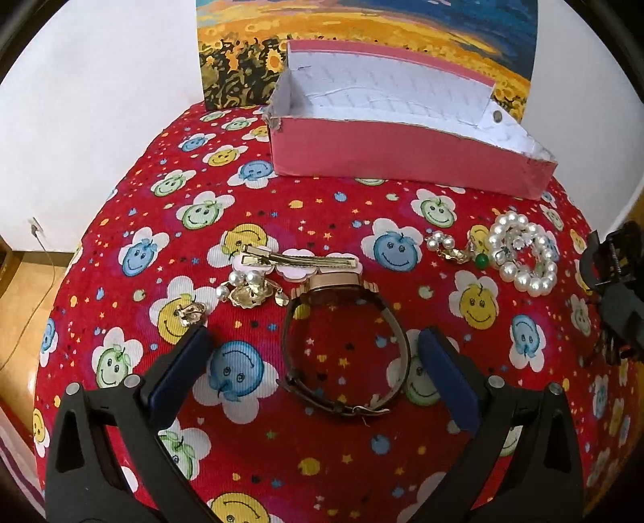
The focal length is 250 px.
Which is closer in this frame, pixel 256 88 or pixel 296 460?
pixel 296 460

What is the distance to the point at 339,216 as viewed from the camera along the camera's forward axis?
0.155 metres

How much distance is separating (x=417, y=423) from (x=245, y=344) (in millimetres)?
87

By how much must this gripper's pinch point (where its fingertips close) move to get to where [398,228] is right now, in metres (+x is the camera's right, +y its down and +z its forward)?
(0.053, -0.053, 0.019)

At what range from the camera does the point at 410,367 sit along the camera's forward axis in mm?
101

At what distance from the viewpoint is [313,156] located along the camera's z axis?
16.2cm

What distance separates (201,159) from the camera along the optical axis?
200 mm

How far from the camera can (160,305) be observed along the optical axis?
0.383 feet

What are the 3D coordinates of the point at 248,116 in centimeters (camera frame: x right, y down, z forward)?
(-7.9, -17.1, 25.9)

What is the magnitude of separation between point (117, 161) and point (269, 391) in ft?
1.895

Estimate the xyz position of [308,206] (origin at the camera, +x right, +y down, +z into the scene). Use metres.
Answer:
(-0.004, -0.033, 0.160)

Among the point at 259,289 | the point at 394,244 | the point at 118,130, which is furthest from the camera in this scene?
the point at 118,130

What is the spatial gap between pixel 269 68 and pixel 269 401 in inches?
13.60

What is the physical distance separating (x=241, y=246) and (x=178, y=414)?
0.326 feet

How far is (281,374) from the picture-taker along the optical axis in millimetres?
100

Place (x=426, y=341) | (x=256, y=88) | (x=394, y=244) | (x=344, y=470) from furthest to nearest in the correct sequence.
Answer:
1. (x=256, y=88)
2. (x=394, y=244)
3. (x=426, y=341)
4. (x=344, y=470)

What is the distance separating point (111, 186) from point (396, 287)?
2.164 ft

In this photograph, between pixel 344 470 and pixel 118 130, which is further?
pixel 118 130

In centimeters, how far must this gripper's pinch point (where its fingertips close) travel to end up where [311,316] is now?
1.4

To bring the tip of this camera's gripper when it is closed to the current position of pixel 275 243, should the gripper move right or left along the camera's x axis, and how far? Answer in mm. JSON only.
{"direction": "left", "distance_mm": 23}

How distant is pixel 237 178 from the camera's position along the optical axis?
0.590 feet

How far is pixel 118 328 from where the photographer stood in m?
0.107

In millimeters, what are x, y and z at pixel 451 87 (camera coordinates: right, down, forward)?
(181, -223, 232)

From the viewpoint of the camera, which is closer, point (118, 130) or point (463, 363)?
point (463, 363)

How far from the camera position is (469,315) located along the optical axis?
115mm

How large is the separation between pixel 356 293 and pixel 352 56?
0.892ft

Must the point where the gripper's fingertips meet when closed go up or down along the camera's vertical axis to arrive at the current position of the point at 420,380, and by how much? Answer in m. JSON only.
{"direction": "down", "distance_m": 0.022}
